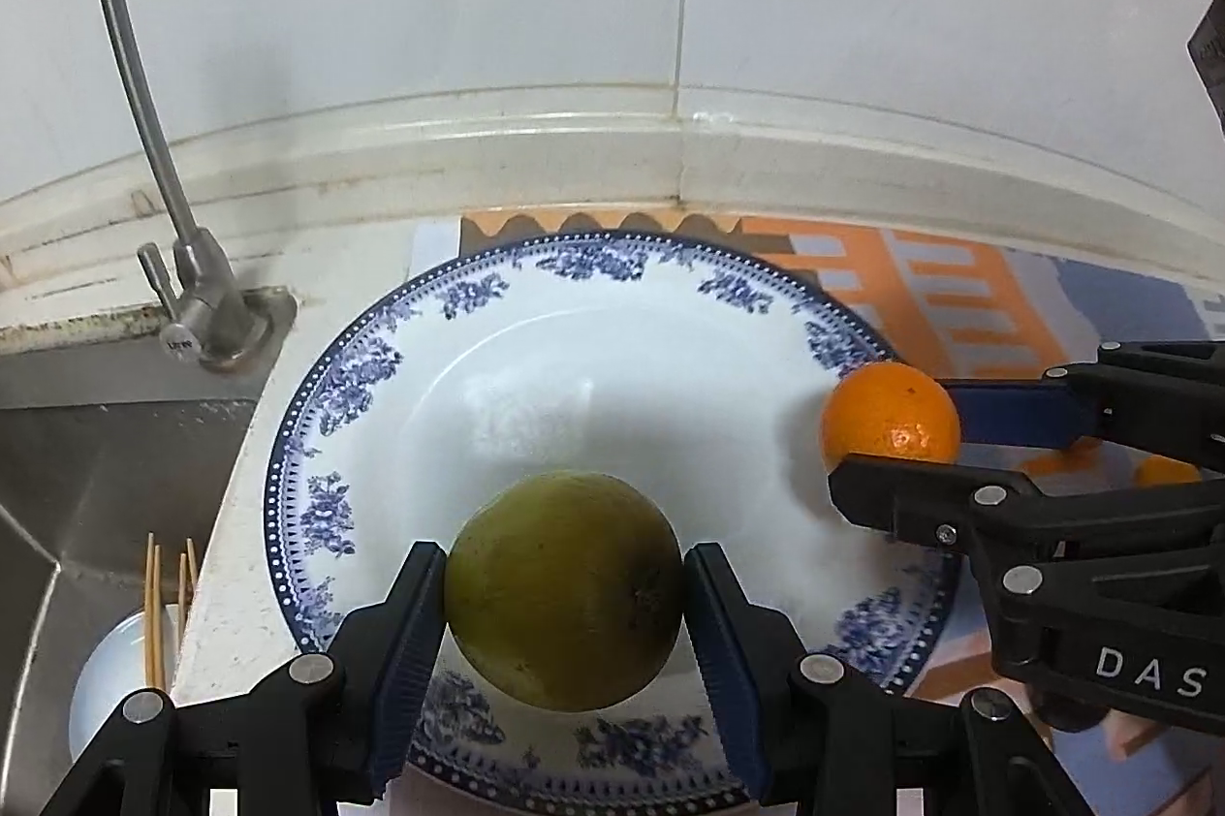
Suppose another picture is butted against this photo's left edge. Is the curved steel faucet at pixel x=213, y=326 nearer that shared border than the opposite edge?
A: no
B: yes
B: yes

A tight bounding box around the curved steel faucet must grow to also include the green fruit at pixel x=563, y=587. Which side edge has to be pushed outward, the left or right one?
A: left
B: right
B: right

If this were one lens of a stereo pair, which would show the larger disparity between left and right images: the curved steel faucet or the green fruit at pixel x=563, y=587?
A: the green fruit
B: the curved steel faucet
A: the green fruit

A horizontal line sweeps up the photo from the bottom edge. Which of the curved steel faucet or the green fruit at pixel x=563, y=587 does it touch first?
A: the curved steel faucet
B: the green fruit
B: the green fruit

